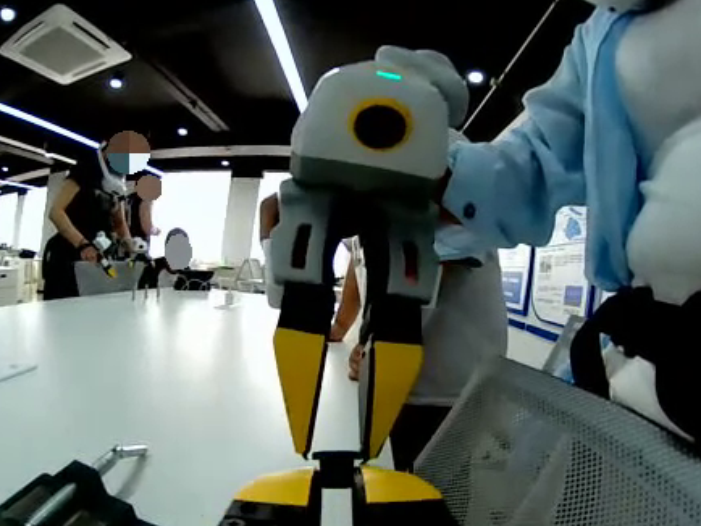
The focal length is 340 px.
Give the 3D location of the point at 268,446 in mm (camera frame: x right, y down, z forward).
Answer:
(-90, 198, 325)

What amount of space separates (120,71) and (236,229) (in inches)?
125.82

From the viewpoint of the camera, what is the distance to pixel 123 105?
11.023ft

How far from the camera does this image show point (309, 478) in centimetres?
9.2

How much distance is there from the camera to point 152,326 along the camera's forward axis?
80.3cm

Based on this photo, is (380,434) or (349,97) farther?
(349,97)

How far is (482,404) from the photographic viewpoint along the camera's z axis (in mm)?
264

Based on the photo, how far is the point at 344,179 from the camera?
16.9cm

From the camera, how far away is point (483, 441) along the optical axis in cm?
23.8

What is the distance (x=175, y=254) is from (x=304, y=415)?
2.081m

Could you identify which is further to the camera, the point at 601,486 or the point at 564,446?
the point at 564,446

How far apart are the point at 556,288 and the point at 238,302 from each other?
1.858 m

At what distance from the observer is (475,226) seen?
0.281 metres

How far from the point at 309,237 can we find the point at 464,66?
340.6cm

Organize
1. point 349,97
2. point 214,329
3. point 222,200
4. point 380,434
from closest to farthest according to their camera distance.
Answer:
point 380,434, point 349,97, point 214,329, point 222,200

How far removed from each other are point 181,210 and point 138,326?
523.7 centimetres

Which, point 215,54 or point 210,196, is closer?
point 215,54

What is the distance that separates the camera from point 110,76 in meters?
2.621

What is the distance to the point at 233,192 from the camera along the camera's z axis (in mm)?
5389

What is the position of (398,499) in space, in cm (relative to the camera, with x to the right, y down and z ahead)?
(1.4, 6.4, 7.6)

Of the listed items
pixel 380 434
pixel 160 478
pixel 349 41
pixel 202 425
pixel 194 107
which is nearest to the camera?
pixel 380 434

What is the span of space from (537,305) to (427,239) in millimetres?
2282

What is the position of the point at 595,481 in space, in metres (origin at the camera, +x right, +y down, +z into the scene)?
(0.151, 0.125, 0.134)
